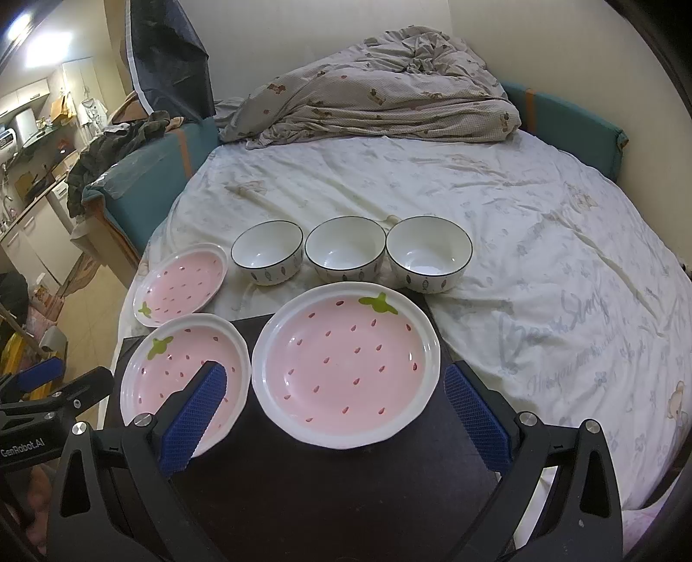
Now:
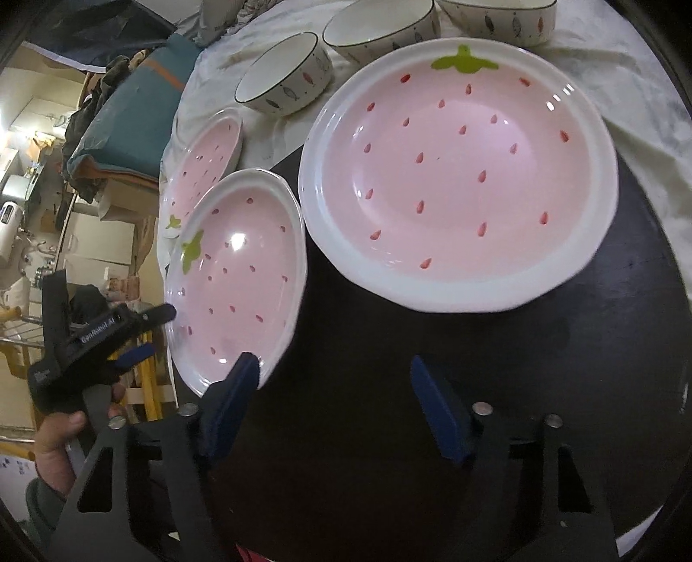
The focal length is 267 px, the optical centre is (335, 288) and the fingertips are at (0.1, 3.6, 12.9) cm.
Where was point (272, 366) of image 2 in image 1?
[210, 448]
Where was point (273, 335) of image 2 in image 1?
[210, 430]
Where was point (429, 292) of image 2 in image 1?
[308, 434]
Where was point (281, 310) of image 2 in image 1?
[219, 418]
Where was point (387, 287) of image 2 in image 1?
[288, 427]
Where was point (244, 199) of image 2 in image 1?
[212, 335]
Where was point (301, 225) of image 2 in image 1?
[249, 378]
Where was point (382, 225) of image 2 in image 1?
[292, 392]
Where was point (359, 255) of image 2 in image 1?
[276, 406]
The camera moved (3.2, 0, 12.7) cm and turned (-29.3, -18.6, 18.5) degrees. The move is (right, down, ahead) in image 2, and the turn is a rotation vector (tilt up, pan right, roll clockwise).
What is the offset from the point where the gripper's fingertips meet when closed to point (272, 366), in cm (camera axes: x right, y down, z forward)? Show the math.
Match in image 1: (210, 448)
Lens distortion: too large to triangulate
Depth ≈ 15.1 cm
Right of the camera ≈ -3.8 cm
Down from the camera ≈ 4.6 cm
From the fingertips = (right, down, depth) − fingertips = (-3.8, 4.6, 15.1) − (0.1, 3.6, 12.9) = (-3.9, 1.0, 2.2) cm
If I closed now, would that point be between the fingertips? no
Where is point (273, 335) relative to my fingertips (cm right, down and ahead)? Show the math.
Match in image 1: (210, 430)
Lens distortion: too large to triangulate
Depth ≈ 18.2 cm
Right of the camera = (x − centre x) × depth ÷ focal length = (273 − 335) × 18.2 ÷ 267 = -4.2 cm
Down from the camera = (y − centre y) × depth ÷ focal length = (335 − 288) × 18.2 ÷ 267 = 3.2 cm
From the fingertips = (right, down, depth) − fingertips = (-4.2, 3.2, 18.2) − (0.1, 3.6, 12.9) = (-4.3, -0.4, 5.3) cm
If I closed now, would that point be between the fingertips? no
